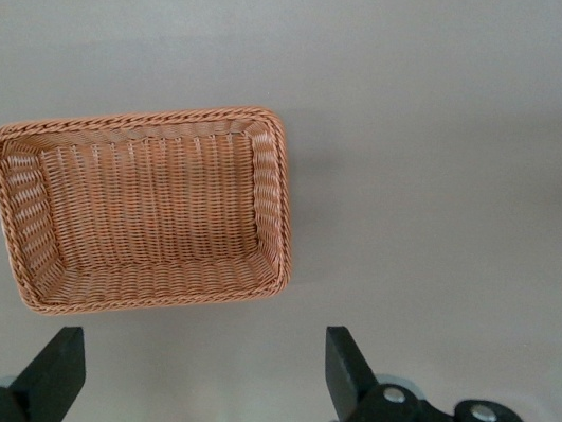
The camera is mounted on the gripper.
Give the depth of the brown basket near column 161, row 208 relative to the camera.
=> The brown basket near column 161, row 208 has a depth from the camera of 551 millimetres.
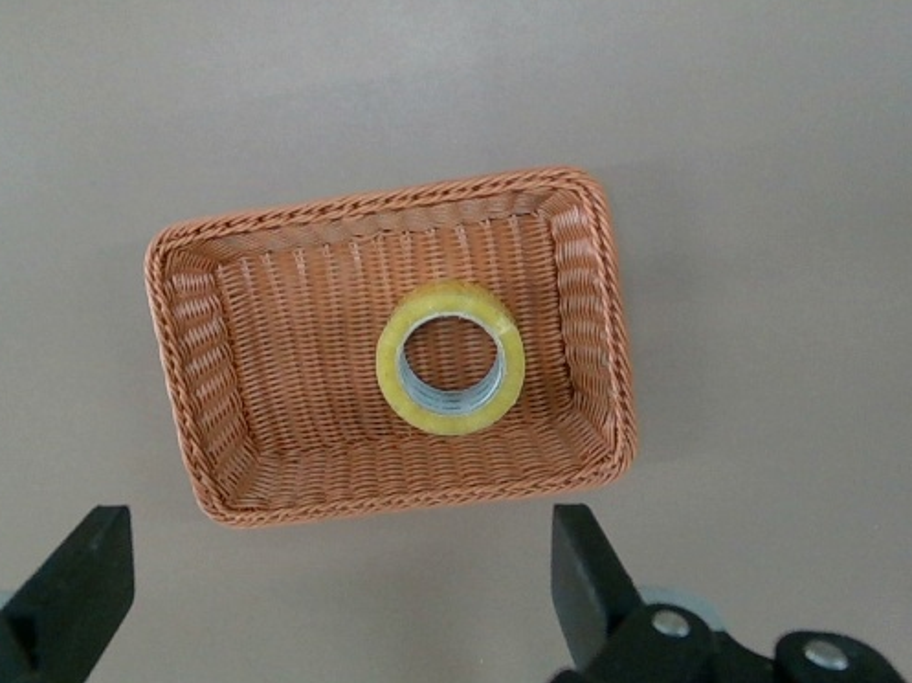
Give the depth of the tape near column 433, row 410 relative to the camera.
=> The tape near column 433, row 410 has a depth from the camera of 546 millimetres.
